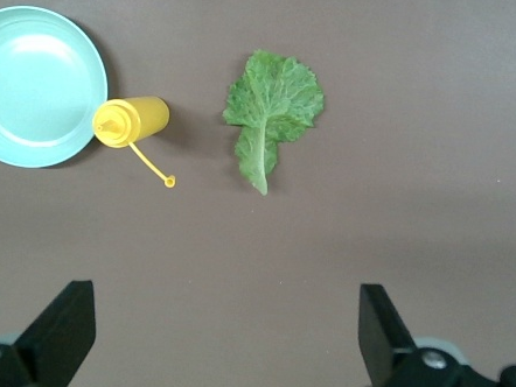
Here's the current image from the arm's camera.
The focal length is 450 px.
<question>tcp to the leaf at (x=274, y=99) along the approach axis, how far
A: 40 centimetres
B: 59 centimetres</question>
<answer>A</answer>
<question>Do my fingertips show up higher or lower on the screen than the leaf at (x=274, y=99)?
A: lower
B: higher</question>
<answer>A</answer>
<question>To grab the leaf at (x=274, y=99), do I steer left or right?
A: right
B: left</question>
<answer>A</answer>
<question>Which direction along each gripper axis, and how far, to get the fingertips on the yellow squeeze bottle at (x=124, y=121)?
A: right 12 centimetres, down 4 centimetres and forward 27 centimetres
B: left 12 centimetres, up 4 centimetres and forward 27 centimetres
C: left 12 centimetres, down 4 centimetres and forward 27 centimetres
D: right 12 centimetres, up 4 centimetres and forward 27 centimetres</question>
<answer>B</answer>
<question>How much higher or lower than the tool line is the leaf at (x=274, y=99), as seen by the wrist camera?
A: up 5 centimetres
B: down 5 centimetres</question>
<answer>A</answer>
